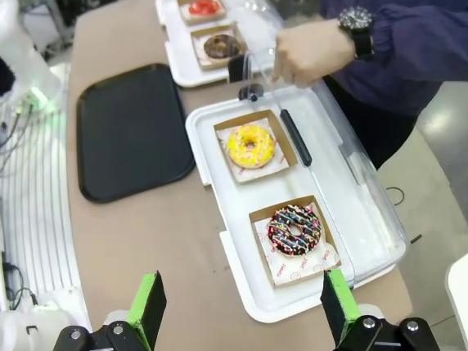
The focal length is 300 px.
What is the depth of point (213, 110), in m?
0.616
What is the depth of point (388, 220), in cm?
39.0
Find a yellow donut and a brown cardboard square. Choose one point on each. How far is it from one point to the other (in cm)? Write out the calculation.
Yellow donut: pixel (249, 143), depth ≈ 59.0 cm
Brown cardboard square: pixel (235, 120), depth ≈ 60.5 cm
Offset in the image plane ≈ 6.0 cm
Depth offset = 60.5 - 59.0 = 1.5 cm
Distance = √(offset in the image plane² + depth offset²) = √(6.0² + 1.5²) = 6.2 cm
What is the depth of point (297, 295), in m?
0.489
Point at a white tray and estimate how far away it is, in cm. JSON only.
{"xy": [370, 254], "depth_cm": 52.7}
